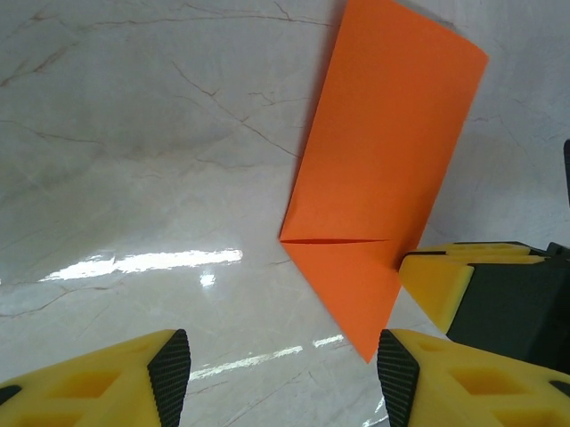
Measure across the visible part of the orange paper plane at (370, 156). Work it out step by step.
Real size ≈ 14.2 cm
Edge pixels: (318, 295), (423, 17)
Apparent size = sqrt((423 - 318)^2 + (295 - 17)^2) = 297 px
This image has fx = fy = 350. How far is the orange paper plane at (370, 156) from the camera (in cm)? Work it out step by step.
Depth = focal length * real size / apparent size = 350 * 14.2 / 297 = 16.7 cm
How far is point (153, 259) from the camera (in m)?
0.127
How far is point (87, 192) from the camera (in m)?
0.107
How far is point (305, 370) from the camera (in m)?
0.202
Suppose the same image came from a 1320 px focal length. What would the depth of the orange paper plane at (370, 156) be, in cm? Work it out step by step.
Depth = focal length * real size / apparent size = 1320 * 14.2 / 297 = 63.1 cm
